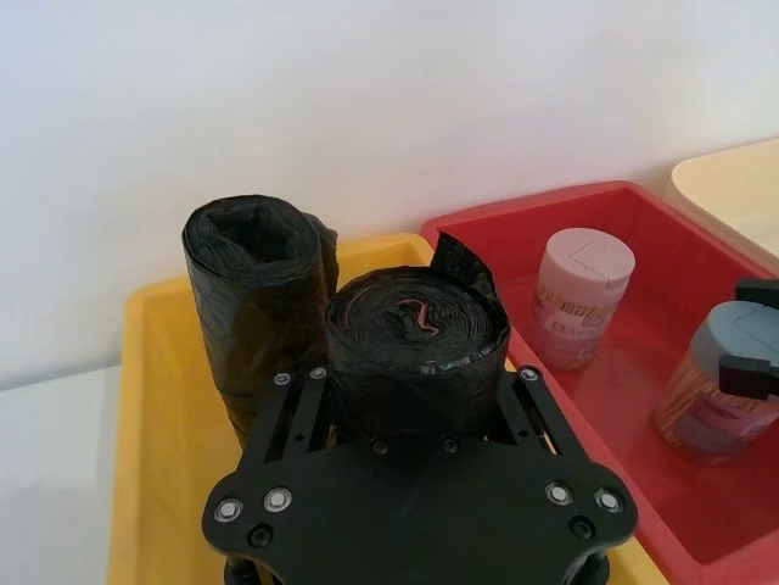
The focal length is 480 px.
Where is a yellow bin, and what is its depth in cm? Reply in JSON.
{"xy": [160, 452], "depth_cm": 22.1}
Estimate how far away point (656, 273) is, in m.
0.370
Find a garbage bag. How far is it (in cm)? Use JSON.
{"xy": [414, 347], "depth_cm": 12.4}
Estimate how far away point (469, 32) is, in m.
0.258
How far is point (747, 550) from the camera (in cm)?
19.6
